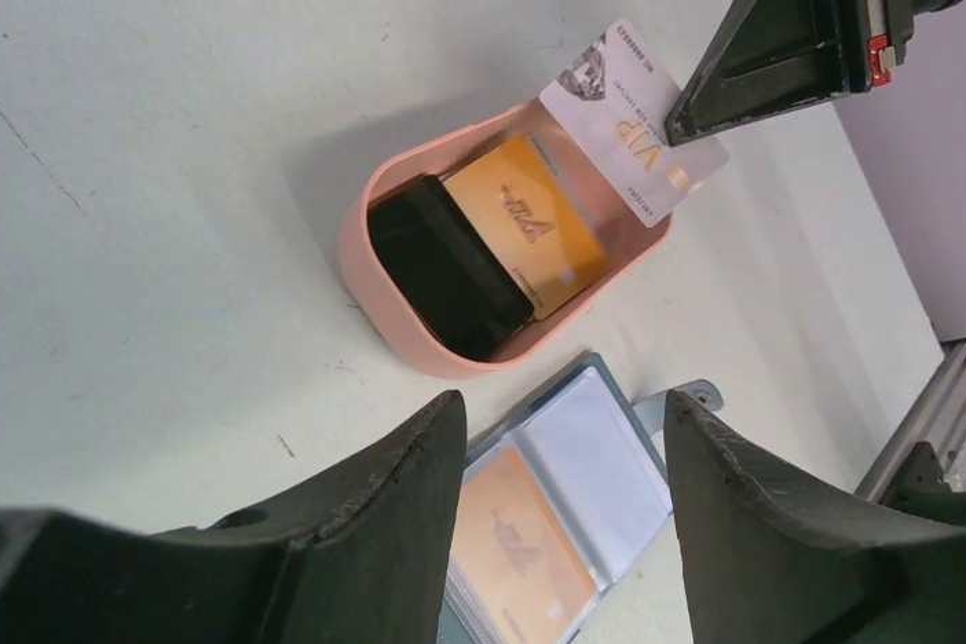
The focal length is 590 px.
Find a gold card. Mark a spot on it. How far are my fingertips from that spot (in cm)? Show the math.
Where the fingertips would meet: pixel (563, 403), depth: about 14.9 cm
Gold card: pixel (516, 556), depth: about 26.7 cm
Forward = object depth - fingertip depth = 26.7 - 14.9 = 11.8 cm
Right of the fingertips: about -2.3 cm
Down from the fingertips: about 8.4 cm
Total distance = sqrt(forward^2 + right^2 + down^2) = sqrt(11.8^2 + (-2.3)^2 + 8.4^2) = 14.7 cm
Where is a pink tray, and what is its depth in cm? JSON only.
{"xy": [629, 240], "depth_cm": 35.6}
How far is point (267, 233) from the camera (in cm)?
24.7
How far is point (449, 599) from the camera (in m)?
0.244
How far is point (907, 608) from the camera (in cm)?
4.8
